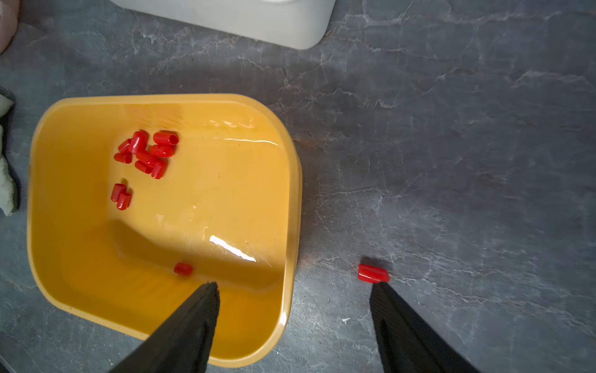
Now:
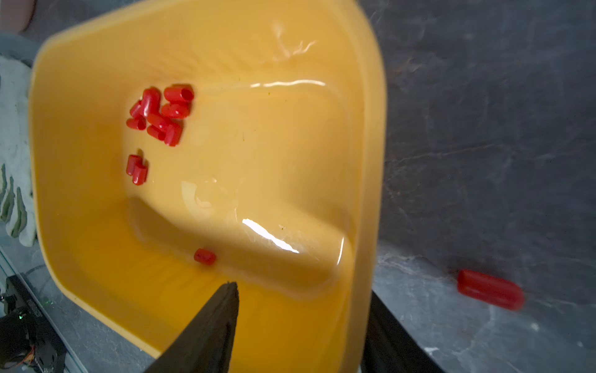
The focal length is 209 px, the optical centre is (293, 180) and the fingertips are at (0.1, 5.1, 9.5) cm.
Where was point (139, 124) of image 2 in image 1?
[127, 158]
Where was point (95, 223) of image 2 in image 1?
[79, 244]
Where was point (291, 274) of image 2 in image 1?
[252, 277]
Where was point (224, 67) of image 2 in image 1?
[204, 125]
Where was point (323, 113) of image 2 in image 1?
[277, 163]
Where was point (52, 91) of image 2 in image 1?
[54, 135]
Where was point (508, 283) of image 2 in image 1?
[383, 270]
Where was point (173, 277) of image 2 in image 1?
[155, 288]
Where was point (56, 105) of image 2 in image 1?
[56, 146]
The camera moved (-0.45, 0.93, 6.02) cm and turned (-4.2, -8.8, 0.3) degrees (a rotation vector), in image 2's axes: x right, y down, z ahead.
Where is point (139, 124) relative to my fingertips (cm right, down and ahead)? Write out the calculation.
In image 1: (127, 158)
Lens distortion: small
With the camera's turn undone = (127, 158) rotated by (4.2, 8.8, -0.3) degrees = (173, 146)
Disparity in x = 173 - 139 = 34 px
Pixels from centre = 173 - 293 = -120 px
Depth = (focal length * move right - pixels from centre * move ahead) / disparity = (209 * (-0.45) - (-120) * 6.02) / 34 = (-94.05 - (-722.4)) / 34 = 628.35 / 34 = 18.5 cm
Right of the camera ≈ -13.6 cm
Down from the camera ≈ -4.6 cm
From the fingertips = (right, down, depth) - fingertips = (-13.6, -4.6, 18.5) - (0.1, 5.1, 9.5) = (-13.7, -9.7, 9.0) cm
Between the fingers? no
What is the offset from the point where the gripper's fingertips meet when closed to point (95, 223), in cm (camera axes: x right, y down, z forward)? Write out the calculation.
In image 1: (79, 244)
Lens distortion: small
With the camera's turn undone = (79, 244) rotated by (4.2, 8.8, -0.3) degrees = (139, 222)
Disparity in x = 139 - 95 = 44 px
Pixels from centre = 139 - 293 = -154 px
Depth = (focal length * move right - pixels from centre * move ahead) / disparity = (209 * (-0.45) - (-154) * 6.02) / 44 = (-94.05 - (-927.08)) / 44 = 833.03 / 44 = 18.9 cm
Right of the camera ≈ -18.0 cm
Down from the camera ≈ 3.6 cm
From the fingertips = (right, down, depth) - fingertips = (-18.0, 3.6, 18.9) - (0.1, 5.1, 9.5) = (-18.1, -1.5, 9.4) cm
Between the fingers? no
